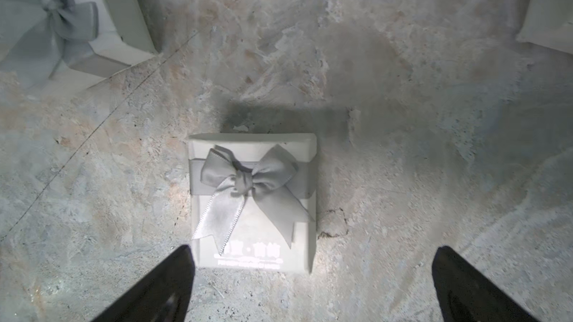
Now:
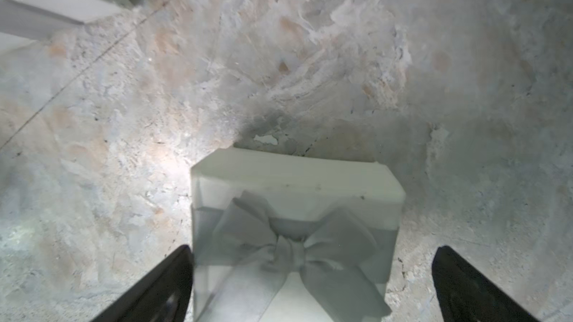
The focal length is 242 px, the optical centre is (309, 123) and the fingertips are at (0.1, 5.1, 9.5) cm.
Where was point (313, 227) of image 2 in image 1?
[258, 163]
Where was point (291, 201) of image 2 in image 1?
[245, 149]
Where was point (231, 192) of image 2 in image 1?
[209, 147]
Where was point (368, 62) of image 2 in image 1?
[301, 71]
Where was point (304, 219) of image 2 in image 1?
[253, 160]
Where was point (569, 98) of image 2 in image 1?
[438, 80]
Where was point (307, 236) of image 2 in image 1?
[253, 168]
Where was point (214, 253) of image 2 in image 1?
[201, 186]
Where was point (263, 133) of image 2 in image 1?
[238, 124]
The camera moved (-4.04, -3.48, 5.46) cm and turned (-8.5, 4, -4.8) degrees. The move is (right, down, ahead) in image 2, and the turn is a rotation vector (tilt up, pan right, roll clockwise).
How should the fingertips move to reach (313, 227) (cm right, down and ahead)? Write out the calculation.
Match in image 1: (258, 163)
Lens distortion: small
Corrected for the turn = (258, 163) rotated by (8.5, -4, 4.8) degrees = (239, 122)
Parallax in y = 122 - 227 = -105 px
Pixels from centre = 122 - 123 = -1 px
Depth = (focal length · move down - pixels from centre · move ahead) / parallax = (242 · (-3.48) - (-1) · 5.46) / (-105) = (-842.16 - (-5.46)) / (-105) = -836.7 / (-105) = 8.0 cm
Right of the camera ≈ 0.1 cm
Down from the camera ≈ 3.2 cm
From the fingertips = (right, down, depth) - fingertips = (0.1, 3.2, 8.0) - (0.1, 5.1, 9.5) = (0.0, -1.9, -1.5) cm
Is that point where the fingertips would close? no
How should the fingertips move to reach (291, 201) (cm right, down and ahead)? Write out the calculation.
Match in image 1: (245, 149)
Lens distortion: small
Corrected for the turn = (245, 149) rotated by (8.5, -4, 4.8) degrees = (226, 107)
Parallax in y = 107 - 201 = -94 px
Pixels from centre = 107 - 123 = -16 px
Depth = (focal length · move down - pixels from centre · move ahead) / parallax = (242 · (-3.48) - (-16) · 5.46) / (-94) = (-842.16 - (-87.36)) / (-94) = -754.8 / (-94) = 8.0 cm
Right of the camera ≈ -0.6 cm
Down from the camera ≈ 2.4 cm
From the fingertips = (right, down, depth) - fingertips = (-0.6, 2.4, 8.0) - (0.1, 5.1, 9.5) = (-0.7, -2.7, -1.5) cm
Is that point where the fingertips would close? no
